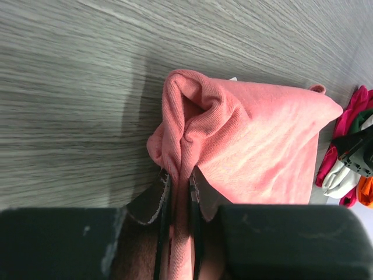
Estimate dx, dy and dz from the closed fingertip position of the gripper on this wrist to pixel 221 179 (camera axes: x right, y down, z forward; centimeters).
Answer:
(3.0, 1.0, 2.4)

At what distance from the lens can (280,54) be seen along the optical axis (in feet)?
0.706

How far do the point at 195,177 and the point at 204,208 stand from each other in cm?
4.0

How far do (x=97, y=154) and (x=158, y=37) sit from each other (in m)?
0.071

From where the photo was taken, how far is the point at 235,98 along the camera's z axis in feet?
0.449

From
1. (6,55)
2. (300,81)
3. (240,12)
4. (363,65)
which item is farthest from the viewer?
(363,65)

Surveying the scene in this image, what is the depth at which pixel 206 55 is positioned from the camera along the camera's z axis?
0.152m

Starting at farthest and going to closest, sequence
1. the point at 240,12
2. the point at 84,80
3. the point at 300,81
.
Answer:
the point at 300,81 > the point at 240,12 > the point at 84,80

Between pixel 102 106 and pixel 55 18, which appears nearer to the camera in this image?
pixel 55 18

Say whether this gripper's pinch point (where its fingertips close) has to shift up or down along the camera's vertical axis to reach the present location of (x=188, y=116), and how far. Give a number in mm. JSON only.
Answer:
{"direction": "up", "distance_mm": 32}

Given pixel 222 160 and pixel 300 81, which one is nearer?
pixel 222 160

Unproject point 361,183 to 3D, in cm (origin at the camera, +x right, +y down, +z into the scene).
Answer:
(34.2, 8.2, 44.3)

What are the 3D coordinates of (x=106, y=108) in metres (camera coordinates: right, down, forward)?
(-0.041, -0.017, 0.117)

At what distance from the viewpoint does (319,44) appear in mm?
270

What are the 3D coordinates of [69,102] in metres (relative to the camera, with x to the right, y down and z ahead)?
(-0.054, -0.017, 0.104)

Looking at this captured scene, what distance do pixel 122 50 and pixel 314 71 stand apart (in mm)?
264

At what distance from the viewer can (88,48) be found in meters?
0.102

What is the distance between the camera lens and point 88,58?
4.07 inches

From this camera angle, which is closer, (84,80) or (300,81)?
(84,80)

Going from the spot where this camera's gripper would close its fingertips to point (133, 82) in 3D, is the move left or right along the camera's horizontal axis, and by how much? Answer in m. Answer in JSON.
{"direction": "left", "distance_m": 0.025}

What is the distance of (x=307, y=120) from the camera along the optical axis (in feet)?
0.748

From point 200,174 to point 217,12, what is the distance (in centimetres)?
10.4

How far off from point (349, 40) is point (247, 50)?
26.3cm

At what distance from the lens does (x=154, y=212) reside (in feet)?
0.245

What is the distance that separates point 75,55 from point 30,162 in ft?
0.168

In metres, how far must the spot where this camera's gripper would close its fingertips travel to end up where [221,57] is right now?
0.083

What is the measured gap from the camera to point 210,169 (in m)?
0.158
